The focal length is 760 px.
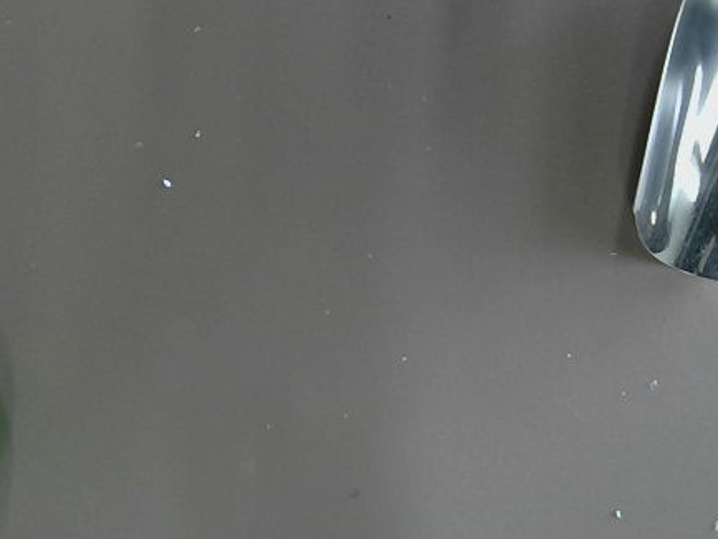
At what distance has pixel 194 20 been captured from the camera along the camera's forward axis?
31.0cm

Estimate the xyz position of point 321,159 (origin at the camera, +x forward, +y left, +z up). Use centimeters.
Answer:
(30.9, 1.5, 4.5)

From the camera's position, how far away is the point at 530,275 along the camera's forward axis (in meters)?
0.304

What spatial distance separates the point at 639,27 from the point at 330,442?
0.209m

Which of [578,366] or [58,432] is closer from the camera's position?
[578,366]

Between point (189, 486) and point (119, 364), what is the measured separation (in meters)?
0.057

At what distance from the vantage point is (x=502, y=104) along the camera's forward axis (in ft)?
0.986

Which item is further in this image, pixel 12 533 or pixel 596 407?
pixel 12 533

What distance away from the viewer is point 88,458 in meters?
0.326

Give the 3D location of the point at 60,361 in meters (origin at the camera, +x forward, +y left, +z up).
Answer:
(0.325, 0.121, -0.037)

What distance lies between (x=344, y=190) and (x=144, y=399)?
0.387 feet

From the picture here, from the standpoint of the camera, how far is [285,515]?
32.0 cm

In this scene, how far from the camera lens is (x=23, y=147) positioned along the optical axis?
0.320 m

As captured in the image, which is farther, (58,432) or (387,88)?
(58,432)

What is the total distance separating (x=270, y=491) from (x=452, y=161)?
0.505 ft

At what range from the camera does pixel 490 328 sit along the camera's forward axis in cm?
30.7

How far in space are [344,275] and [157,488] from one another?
0.381 ft

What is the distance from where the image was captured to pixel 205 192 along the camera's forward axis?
314 mm

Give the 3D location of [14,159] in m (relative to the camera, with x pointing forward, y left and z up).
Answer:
(0.321, 0.140, 0.045)

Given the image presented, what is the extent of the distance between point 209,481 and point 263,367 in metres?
0.052

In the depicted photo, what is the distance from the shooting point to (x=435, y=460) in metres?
0.313
